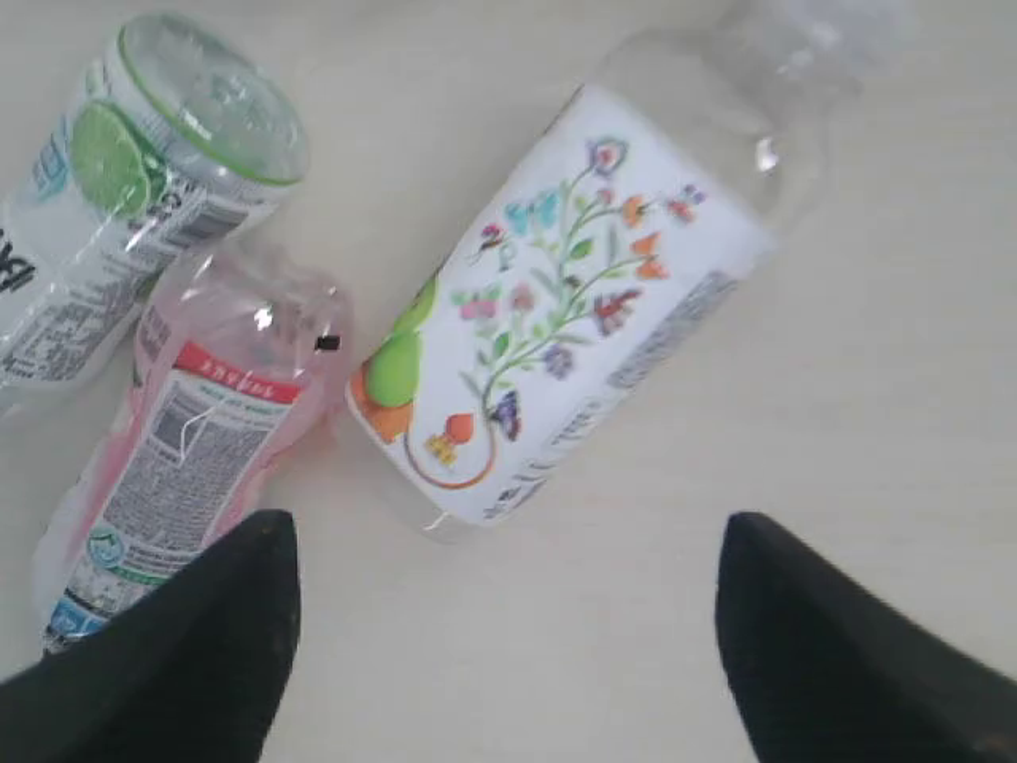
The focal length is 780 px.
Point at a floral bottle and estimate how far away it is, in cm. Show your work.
Location: (658, 189)
Edge pixels: (524, 159), (711, 310)
Size in pixels = √((711 − 524)² + (310 − 159)²) = 240 px
Actual size ≈ 6.0 cm
Distance from the camera = focal length × actual size / size in pixels = 780 × 6.0 / 240 = 19.5 cm
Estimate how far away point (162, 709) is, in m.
0.07
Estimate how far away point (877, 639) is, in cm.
8.2
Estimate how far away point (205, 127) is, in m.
0.24
